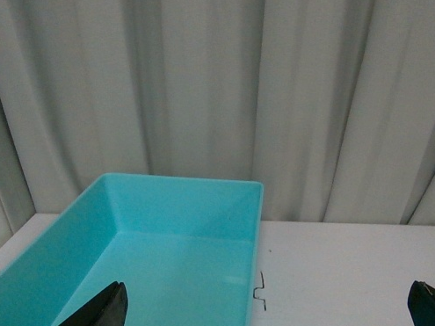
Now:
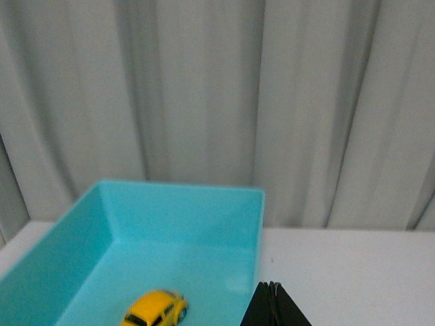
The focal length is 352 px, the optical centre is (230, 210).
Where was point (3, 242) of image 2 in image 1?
[11, 233]
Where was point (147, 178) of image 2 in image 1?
[150, 172]
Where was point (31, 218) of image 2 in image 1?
[37, 210]
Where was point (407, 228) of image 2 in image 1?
[401, 221]
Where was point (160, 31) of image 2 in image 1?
[163, 30]
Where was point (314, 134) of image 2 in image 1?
[310, 129]
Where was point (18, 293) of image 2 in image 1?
[28, 276]
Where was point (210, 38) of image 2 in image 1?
[211, 37]
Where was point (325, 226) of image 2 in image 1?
[322, 220]
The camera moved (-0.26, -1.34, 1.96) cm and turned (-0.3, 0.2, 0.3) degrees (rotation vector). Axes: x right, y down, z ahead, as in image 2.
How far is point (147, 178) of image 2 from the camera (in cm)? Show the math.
In image 1: (150, 172)
Lens distortion: small
Without the rotation = (150, 172) rotated by (0.3, -0.2, -0.3) degrees = (148, 171)
Shift in y = 171 - 178 = -7 px, too small to triangulate
Estimated depth ≈ 54.0 cm
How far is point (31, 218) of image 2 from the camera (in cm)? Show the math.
In image 1: (37, 210)
Lens distortion: small
Without the rotation = (37, 210) rotated by (0.3, -0.2, -0.3) degrees = (35, 209)
Shift in y = 209 - 218 = -9 px, too small to triangulate
Estimated depth ≈ 59.5 cm
